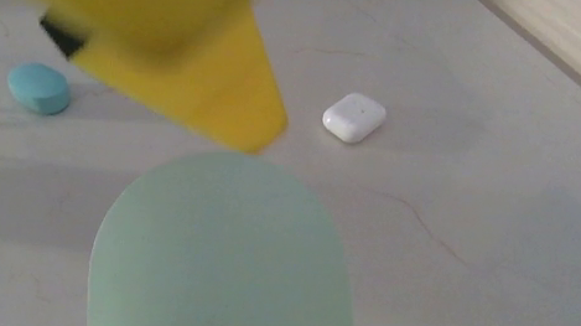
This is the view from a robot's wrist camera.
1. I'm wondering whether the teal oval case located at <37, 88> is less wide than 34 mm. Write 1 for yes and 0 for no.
0
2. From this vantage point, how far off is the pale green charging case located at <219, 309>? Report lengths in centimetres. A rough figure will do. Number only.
7
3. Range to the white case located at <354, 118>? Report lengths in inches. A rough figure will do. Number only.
18
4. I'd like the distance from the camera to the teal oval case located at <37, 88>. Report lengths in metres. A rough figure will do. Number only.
0.44
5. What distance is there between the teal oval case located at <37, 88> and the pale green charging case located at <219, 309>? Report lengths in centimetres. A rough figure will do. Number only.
42
